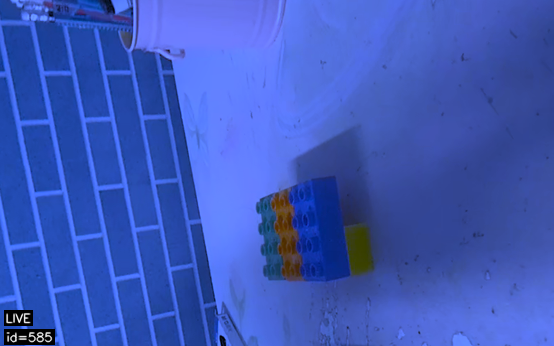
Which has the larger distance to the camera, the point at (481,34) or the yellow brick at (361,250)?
yellow brick at (361,250)

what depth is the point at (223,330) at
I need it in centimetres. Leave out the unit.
65.4

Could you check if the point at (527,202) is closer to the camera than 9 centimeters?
no

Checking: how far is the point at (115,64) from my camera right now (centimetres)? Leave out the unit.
83.7

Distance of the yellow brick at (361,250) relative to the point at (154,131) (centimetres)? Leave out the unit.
58.0

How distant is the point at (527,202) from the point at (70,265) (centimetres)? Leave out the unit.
71.3

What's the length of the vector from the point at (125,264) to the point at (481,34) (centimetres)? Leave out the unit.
68.0

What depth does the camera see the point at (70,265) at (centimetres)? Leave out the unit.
76.5

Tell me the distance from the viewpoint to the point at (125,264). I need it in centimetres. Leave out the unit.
79.4

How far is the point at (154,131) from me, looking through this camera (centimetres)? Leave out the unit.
84.2

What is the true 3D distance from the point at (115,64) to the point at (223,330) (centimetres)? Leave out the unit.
44.4

